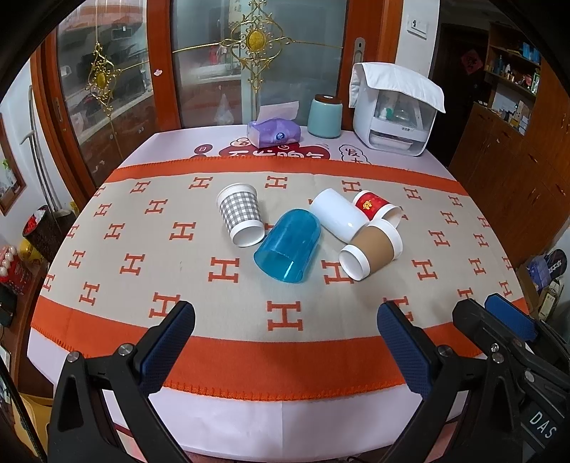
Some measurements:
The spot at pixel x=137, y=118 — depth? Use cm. approx. 137.7 cm
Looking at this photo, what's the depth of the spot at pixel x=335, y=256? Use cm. approx. 34.8 cm
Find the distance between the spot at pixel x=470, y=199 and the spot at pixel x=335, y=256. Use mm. approx. 567 mm
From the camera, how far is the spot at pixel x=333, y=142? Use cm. approx. 63.7 cm
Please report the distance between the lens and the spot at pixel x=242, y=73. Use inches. approx. 23.2 in
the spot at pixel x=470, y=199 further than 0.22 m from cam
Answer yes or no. yes
